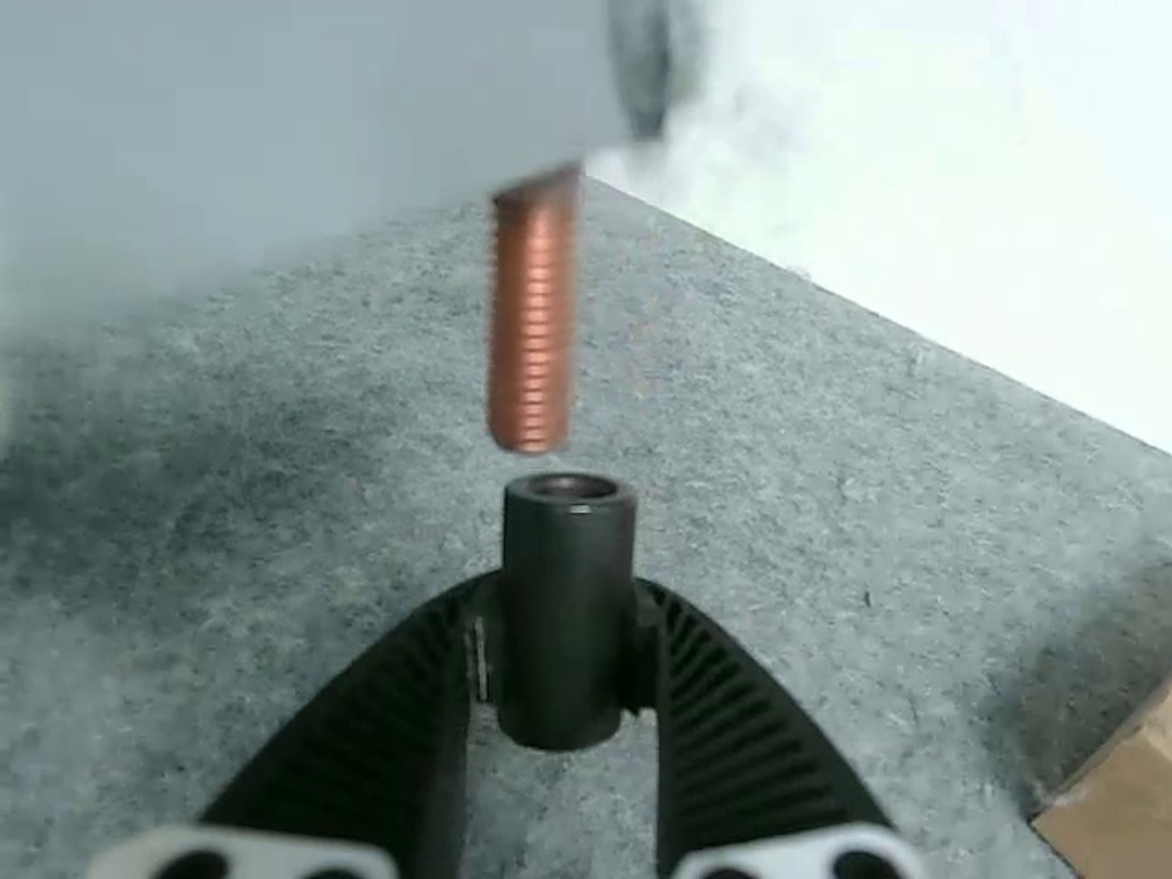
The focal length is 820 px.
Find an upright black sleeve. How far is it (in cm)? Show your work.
Location: (570, 586)
Endpoints: (562, 750), (574, 472)
Apparent size = √((574 − 562)² + (750 − 472)²) = 278 px
Actual size ≈ 4.2 cm
Depth = focal length × actual size ÷ apparent size = 820 × 4.2 ÷ 278 = 12.4 cm
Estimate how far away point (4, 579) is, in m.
0.225
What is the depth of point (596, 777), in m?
0.215
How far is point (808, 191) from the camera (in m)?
0.456
